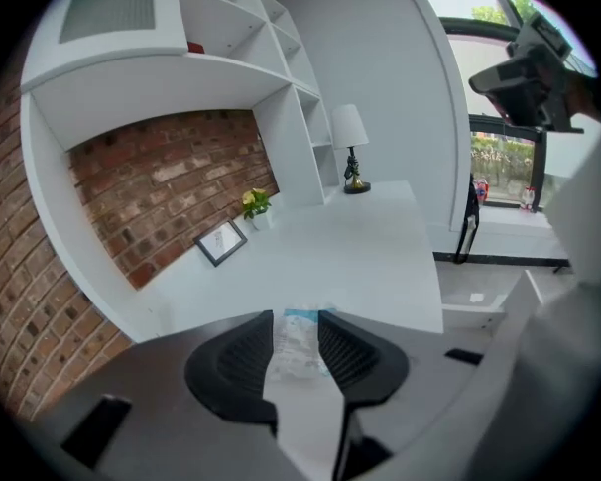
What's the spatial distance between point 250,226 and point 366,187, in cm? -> 55.5
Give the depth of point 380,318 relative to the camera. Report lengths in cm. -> 20.3
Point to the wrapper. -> 297,350
